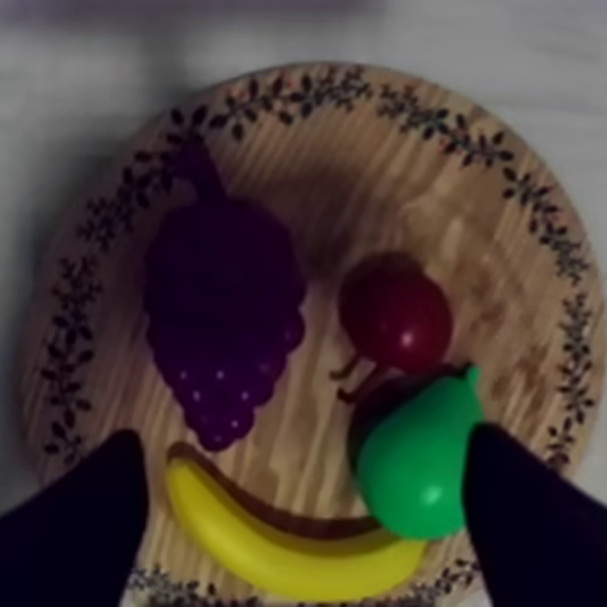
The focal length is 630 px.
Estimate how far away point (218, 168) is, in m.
0.263
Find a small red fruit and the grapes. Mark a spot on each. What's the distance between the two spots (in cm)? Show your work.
Small red fruit: at (397, 312), depth ≈ 25.9 cm
Grapes: at (221, 315), depth ≈ 23.0 cm
Gap across the image ≈ 6.8 cm
Depth gap = 25.9 − 23.0 = 2.9 cm
Straight-line distance = √(gap across the image² + depth gap²) = √(6.8² + 2.9²) = 7.4 cm
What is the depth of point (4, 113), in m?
0.237
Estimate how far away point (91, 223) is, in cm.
24.8
